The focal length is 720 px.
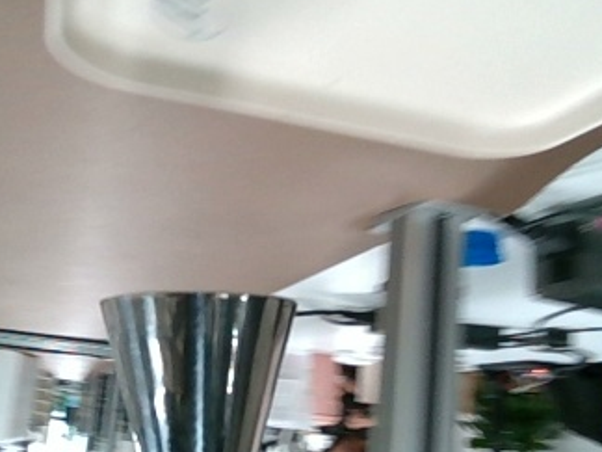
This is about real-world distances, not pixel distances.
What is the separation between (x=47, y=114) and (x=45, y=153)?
0.063 meters

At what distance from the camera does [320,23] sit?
0.271m

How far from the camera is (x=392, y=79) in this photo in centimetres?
30.9

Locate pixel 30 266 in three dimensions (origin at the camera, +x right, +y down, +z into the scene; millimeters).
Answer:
(-310, 47, 803)

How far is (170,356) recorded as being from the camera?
0.429 ft

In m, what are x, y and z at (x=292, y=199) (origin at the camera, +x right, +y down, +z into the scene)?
(-0.006, -0.017, 0.484)

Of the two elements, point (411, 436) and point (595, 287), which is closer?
point (411, 436)

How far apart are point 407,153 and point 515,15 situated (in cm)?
13.1

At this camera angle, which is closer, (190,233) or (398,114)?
(398,114)

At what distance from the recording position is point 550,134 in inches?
13.11

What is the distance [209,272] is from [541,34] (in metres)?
0.532

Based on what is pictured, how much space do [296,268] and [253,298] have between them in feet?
1.847

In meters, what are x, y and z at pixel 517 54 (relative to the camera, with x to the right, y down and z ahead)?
(0.081, -0.064, 0.283)

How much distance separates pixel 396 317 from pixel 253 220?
0.146m

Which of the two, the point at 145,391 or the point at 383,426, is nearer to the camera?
the point at 145,391

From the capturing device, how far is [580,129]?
0.318 metres

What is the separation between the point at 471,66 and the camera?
0.295 metres

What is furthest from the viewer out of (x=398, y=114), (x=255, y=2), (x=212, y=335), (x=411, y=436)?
(x=411, y=436)

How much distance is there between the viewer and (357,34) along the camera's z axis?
0.277 meters

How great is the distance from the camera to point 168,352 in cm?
13.1

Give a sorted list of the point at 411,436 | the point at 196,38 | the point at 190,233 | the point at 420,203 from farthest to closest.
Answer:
the point at 190,233 → the point at 420,203 → the point at 411,436 → the point at 196,38

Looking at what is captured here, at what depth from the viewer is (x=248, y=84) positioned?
1.040 feet

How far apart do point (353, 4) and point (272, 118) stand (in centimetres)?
10.5
